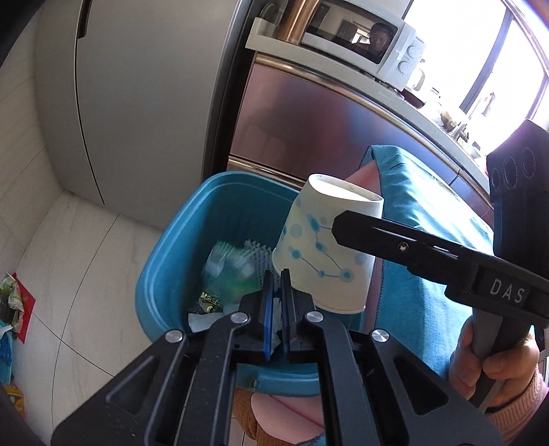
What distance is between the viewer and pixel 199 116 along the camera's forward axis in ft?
1.39

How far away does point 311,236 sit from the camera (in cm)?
13.0

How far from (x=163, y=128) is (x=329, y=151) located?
45.0cm

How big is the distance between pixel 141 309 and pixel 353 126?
0.56m

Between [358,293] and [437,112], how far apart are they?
3.702 feet

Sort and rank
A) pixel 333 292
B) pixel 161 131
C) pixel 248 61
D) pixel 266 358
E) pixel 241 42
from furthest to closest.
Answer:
pixel 161 131 → pixel 248 61 → pixel 241 42 → pixel 333 292 → pixel 266 358

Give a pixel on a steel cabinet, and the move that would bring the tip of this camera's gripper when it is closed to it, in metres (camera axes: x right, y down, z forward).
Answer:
[309, 130], offset (0.086, -0.276, 0.385)

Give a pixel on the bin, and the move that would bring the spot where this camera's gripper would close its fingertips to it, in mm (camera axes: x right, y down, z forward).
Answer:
(165, 271), offset (-95, 7, 29)

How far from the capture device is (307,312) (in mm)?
81

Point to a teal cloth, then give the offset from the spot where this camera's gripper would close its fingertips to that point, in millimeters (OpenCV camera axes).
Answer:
(429, 213), offset (194, -47, 87)

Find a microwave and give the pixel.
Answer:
(371,38)

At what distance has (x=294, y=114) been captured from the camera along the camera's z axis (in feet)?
1.59

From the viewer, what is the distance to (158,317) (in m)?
0.12

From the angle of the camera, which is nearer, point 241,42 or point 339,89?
point 241,42

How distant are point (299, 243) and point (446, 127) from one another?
1178mm

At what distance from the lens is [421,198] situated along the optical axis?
23.3 centimetres

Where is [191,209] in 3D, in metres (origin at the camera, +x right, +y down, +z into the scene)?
(-0.080, -0.013, 0.189)

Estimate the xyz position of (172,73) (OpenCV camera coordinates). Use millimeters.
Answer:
(-228, -327, 336)

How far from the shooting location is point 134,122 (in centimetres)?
42.9

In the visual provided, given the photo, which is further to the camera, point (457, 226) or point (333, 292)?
point (457, 226)

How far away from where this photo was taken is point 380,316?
0.15 m

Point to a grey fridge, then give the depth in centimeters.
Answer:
(137, 103), 38.7 centimeters
